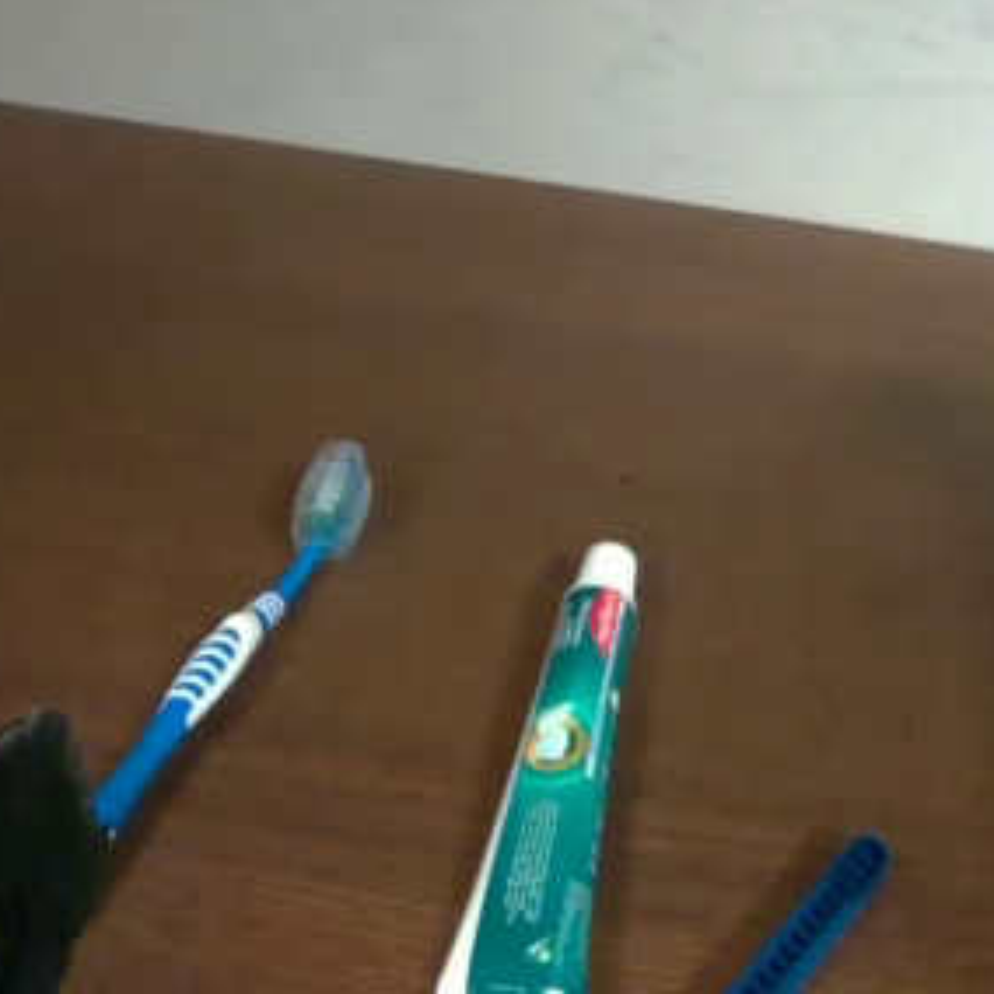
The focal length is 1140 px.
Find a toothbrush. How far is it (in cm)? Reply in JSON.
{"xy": [334, 491], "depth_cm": 35.0}
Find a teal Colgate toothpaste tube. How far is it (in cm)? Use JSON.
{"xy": [526, 922], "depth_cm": 24.5}
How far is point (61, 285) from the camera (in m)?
0.475
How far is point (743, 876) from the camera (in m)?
0.276
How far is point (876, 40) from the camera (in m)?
0.572
